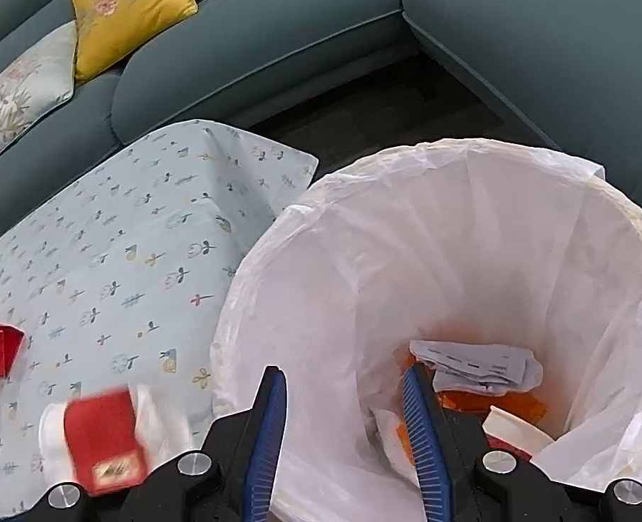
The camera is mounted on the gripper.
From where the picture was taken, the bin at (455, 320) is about 39cm away.
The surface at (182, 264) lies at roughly 33cm from the camera.
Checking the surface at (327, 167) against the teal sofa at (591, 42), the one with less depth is the teal sofa at (591, 42).
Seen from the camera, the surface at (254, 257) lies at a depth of 26cm.
